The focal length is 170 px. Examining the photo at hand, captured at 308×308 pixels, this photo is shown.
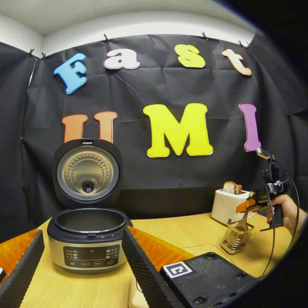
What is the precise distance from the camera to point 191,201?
78.6 cm

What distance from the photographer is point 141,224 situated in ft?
2.230

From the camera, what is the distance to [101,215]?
0.404 meters

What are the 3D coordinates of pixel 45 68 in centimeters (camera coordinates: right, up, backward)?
(-69.5, 75.3, -82.5)

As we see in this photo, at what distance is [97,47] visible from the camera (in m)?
0.864

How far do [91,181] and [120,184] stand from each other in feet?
0.314

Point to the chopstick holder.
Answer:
(234, 237)

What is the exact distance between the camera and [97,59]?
0.848 metres

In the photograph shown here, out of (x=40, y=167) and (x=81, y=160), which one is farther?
(x=40, y=167)

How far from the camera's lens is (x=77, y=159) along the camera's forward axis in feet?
1.427

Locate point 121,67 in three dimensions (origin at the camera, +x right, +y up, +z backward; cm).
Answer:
(-13.6, 58.6, -83.4)

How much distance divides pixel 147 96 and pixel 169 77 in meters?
0.194

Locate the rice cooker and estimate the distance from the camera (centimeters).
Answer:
(87,242), 25.4 centimeters

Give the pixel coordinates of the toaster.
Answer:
(227, 205)

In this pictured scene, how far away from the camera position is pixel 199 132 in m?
0.781

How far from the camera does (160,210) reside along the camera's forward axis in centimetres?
77.7

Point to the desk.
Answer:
(76, 303)

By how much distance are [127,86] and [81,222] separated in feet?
2.569

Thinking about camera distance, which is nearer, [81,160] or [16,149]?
[81,160]

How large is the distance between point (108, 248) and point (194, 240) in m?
0.365
